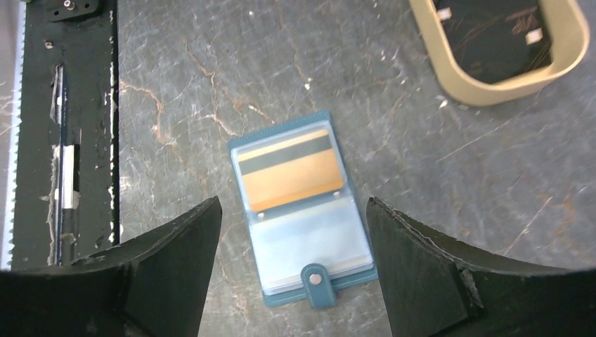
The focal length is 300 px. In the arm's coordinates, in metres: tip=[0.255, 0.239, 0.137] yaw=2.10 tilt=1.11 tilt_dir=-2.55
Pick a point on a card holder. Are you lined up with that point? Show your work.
Card holder: at (309, 239)
Spot straight below the gripper: (312, 217)
Error right in the picture ≈ -0.003 m
Error up in the picture ≈ -0.018 m
Picture right, in the arm's axes = (cos(yaw), sin(yaw)) = (cos(2.10), sin(2.10)) = (-0.505, 0.863)
Picture up, in the arm's axes = (-sin(yaw), cos(yaw)) = (-0.863, -0.505)
Move = error right × picture right + error up × picture up = -0.003 × (-0.505, 0.863) + (-0.018) × (-0.863, -0.505) = (0.017, 0.007) m
Goal = tip + move = (0.255, 0.239) + (0.017, 0.007) = (0.272, 0.246) m
Distance to move = √(0.017² + 0.007²) = 0.018 m
Lined up (within 0.02 m)? 0.018 < 0.02, so yes
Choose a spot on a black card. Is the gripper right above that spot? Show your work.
Black card: at (497, 34)
Spot straight below the gripper: (312, 217)
Error right in the picture ≈ 0.164 m
Error up in the picture ≈ 0.153 m
Picture right, in the arm's axes = (cos(yaw), sin(yaw)) = (cos(2.10), sin(2.10)) = (-0.505, 0.863)
Picture up, in the arm's axes = (-sin(yaw), cos(yaw)) = (-0.863, -0.505)
Move = error right × picture right + error up × picture up = 0.164 × (-0.505, 0.863) + 0.153 × (-0.863, -0.505) = (-0.215, 0.064) m
Goal = tip + move = (0.255, 0.239) + (-0.215, 0.064) = (0.040, 0.303) m
Distance to move = √((-0.215)² + 0.064²) = 0.224 m
Lined up (within 0.02 m)? 0.224 ≥ 0.02, so no
